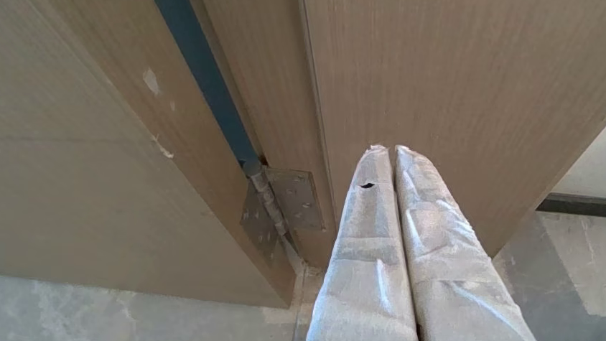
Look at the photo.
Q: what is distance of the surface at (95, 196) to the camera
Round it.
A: 0.36 meters
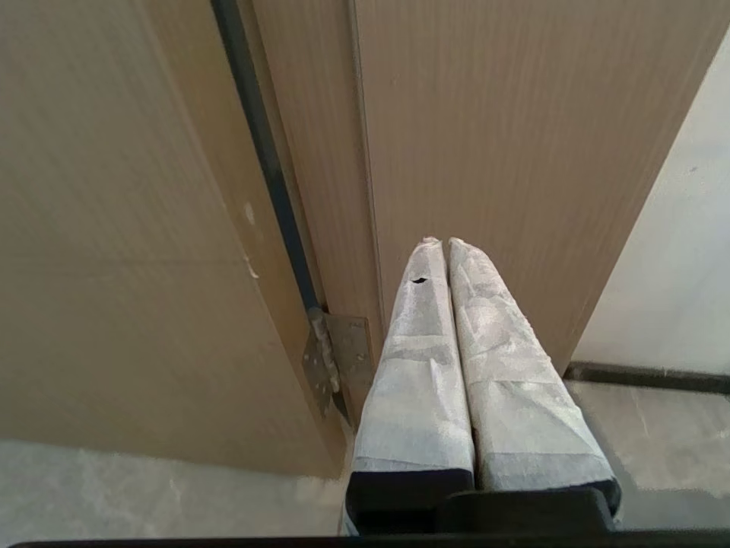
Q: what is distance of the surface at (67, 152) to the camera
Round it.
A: 0.30 meters
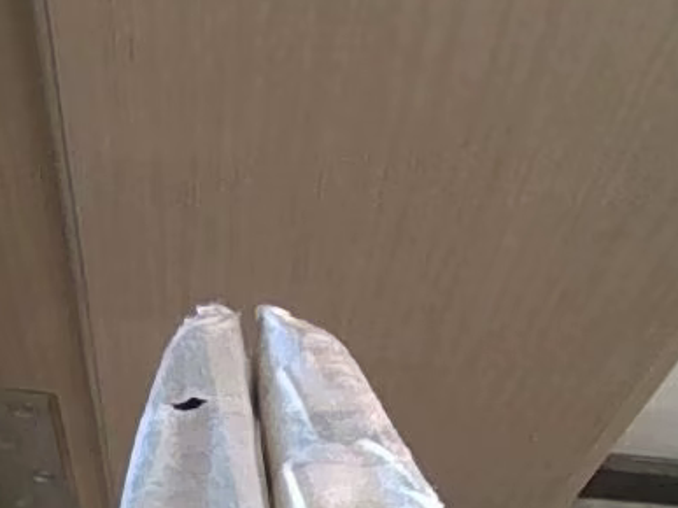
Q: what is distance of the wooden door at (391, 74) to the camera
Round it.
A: 0.27 meters
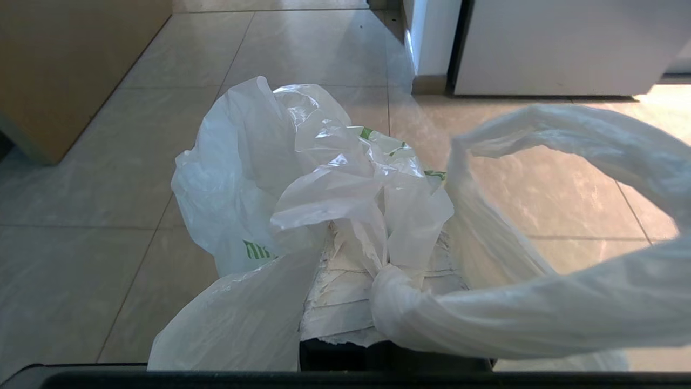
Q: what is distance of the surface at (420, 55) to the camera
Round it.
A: 1.11 meters
